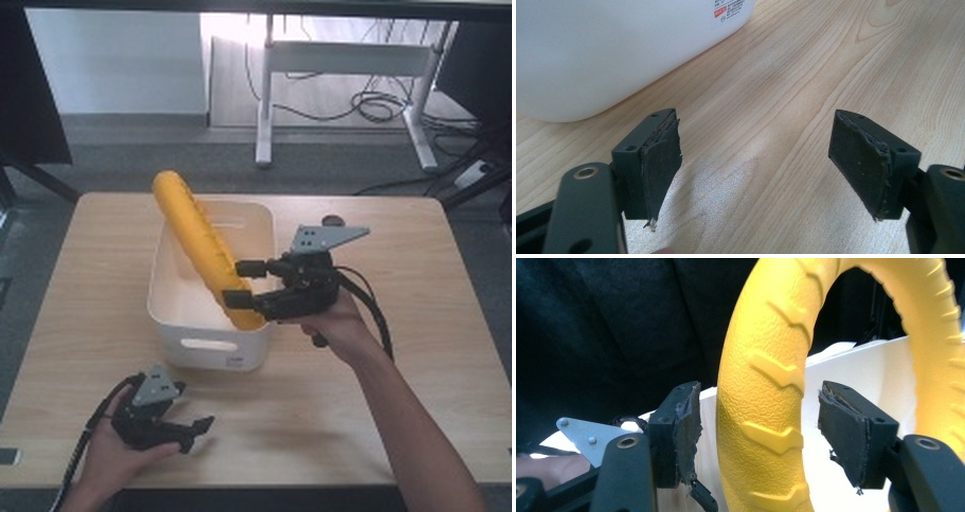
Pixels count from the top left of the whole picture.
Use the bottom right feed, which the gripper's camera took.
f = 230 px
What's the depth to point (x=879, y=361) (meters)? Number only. 0.26
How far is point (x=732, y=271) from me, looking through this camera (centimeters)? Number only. 107
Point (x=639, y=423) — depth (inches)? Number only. 10
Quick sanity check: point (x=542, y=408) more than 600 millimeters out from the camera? Yep.
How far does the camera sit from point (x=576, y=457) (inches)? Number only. 12
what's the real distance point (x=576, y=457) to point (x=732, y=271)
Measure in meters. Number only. 1.01
